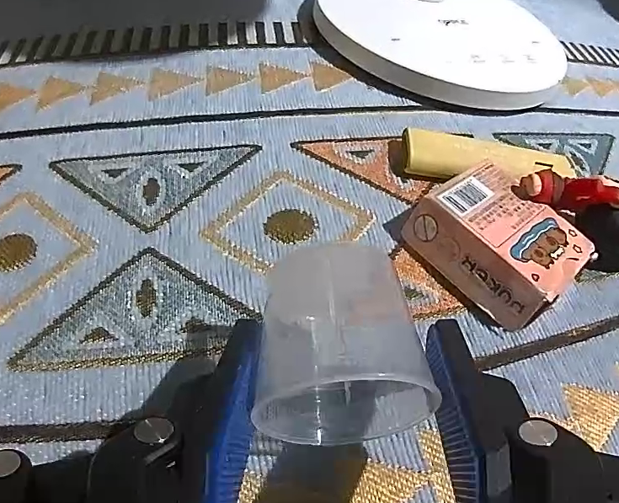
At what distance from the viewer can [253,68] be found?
24.3 centimetres

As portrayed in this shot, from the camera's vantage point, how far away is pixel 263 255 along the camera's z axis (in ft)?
0.568

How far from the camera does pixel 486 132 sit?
0.771ft

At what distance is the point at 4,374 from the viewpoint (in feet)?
0.431

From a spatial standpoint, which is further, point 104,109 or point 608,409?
point 104,109

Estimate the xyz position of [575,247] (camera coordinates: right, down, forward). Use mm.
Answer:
(93, 0, 165)

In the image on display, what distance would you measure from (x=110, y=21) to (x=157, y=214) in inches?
6.05

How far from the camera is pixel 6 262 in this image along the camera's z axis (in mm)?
155

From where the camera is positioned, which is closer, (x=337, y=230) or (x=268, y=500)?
(x=268, y=500)

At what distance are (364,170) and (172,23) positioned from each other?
0.148m

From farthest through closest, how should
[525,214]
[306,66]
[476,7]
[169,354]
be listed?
[476,7] > [306,66] > [525,214] > [169,354]

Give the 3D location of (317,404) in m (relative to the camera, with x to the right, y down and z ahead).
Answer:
(0.002, 0.038, 0.124)

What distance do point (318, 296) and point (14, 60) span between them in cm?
22.2

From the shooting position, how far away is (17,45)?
235mm

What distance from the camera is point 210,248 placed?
17.2 cm

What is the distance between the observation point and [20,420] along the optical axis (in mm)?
124

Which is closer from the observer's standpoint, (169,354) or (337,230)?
(169,354)

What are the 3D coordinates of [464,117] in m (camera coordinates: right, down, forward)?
(0.076, -0.065, 0.240)

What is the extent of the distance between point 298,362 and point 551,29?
1.154 feet

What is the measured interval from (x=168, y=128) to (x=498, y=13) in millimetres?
225

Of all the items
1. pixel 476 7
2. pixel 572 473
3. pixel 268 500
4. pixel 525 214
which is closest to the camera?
pixel 572 473

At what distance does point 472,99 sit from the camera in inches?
9.27

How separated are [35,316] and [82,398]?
32mm
